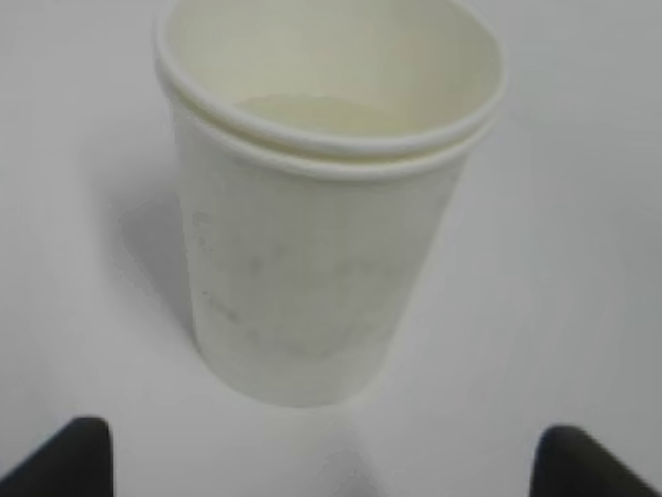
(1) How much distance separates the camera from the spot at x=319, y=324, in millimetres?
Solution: 166mm
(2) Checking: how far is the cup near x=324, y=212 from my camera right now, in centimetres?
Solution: 14.1cm
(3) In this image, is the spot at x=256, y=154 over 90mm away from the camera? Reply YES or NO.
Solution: YES
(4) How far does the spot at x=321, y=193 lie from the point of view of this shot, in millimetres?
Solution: 138mm
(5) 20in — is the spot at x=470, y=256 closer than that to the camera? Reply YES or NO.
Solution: YES
